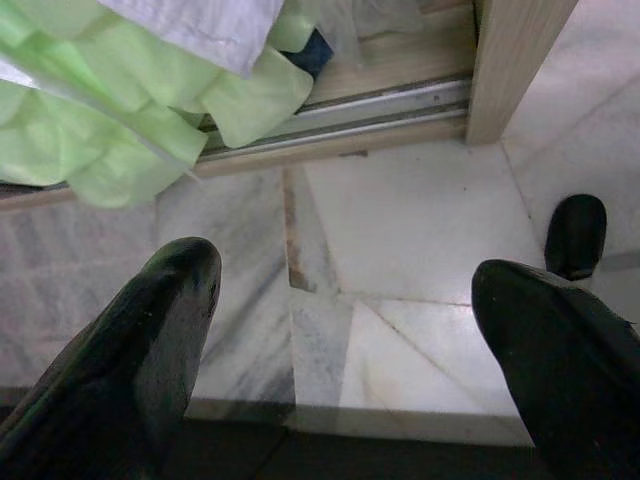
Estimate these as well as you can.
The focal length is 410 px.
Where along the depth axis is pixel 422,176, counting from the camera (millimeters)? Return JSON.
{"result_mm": 639}
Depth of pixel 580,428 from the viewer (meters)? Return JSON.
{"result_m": 0.067}
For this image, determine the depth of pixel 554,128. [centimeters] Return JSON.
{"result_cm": 59.6}
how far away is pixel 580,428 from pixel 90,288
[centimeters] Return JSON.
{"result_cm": 93.0}
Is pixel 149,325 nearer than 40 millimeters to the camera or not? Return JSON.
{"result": false}
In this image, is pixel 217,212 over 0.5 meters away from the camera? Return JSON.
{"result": true}
